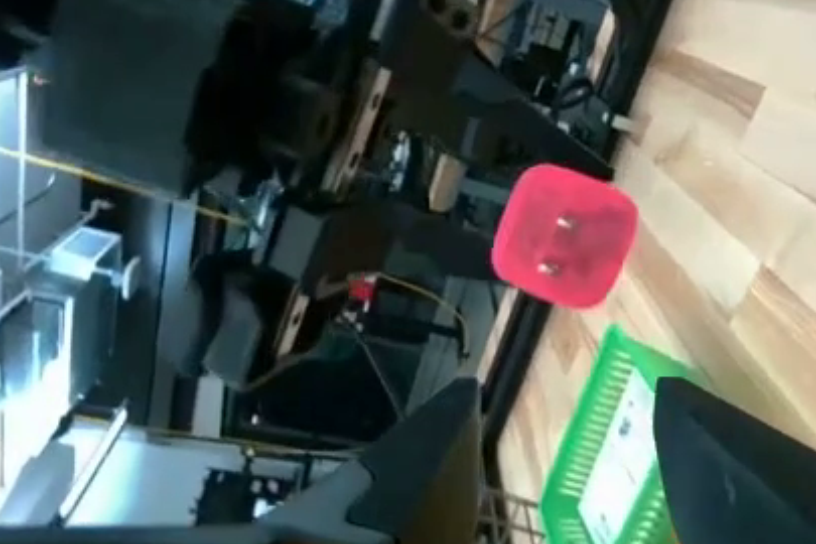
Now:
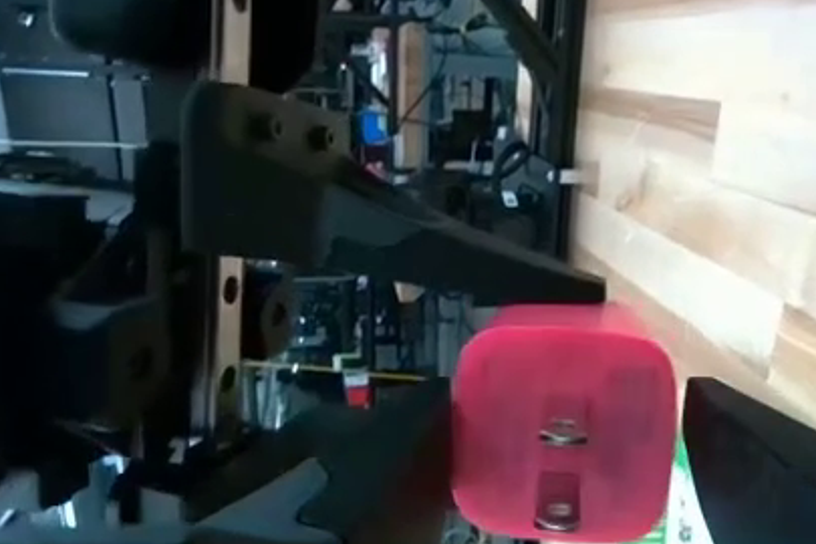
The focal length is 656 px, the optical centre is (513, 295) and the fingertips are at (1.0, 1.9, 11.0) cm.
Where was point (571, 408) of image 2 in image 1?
[576, 217]
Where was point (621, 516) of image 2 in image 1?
[583, 280]
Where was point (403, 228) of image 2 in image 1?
[508, 94]
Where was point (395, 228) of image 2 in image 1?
[503, 93]
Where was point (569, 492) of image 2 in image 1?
[560, 262]
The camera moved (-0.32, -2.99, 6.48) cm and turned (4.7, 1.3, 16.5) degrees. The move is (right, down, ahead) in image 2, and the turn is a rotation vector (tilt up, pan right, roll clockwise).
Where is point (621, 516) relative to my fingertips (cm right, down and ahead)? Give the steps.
Match in image 1: (583, 280)
Lens distortion: small
Corrected for the turn = (583, 280) rotated by (-4.7, -1.3, -16.5) degrees = (569, 316)
Parallax in y = 316 - 516 = -200 px
Pixels from centre = 316 - 295 = 21 px
Depth = (focal length * move down - pixels from centre * move ahead) / parallax = (656 * (-2.99) - 21 * 6.48) / (-200) = (-1961.44 - 136.08) / (-200) = -2097.52 / (-200) = 10.5 cm
Right of the camera = (x - centre x) * depth / focal length = (621 - 513) * 10.5 / 656 = 1.7 cm
Down from the camera = (y - centre y) * depth / focal length = (516 - 295) * 10.5 / 656 = 3.5 cm
Offset = (right, down, depth) - fingertips = (1.7, 3.5, 10.5) - (1.0, 1.9, 11.0) = (0.7, 1.6, -0.5) cm
If I closed now, would that point be between the fingertips? maybe
